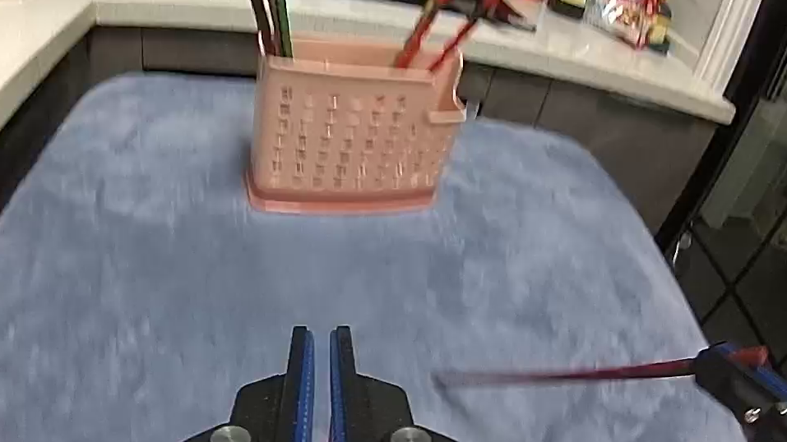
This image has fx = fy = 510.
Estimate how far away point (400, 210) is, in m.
0.492
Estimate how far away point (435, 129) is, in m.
0.441
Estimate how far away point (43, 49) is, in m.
0.548
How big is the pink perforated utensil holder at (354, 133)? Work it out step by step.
Physical span ≈ 15.9 cm
Edge pixels: (349, 213), (366, 43)
Span in the image = sqrt((366 - 349)^2 + (213 - 43)^2) = 171 px
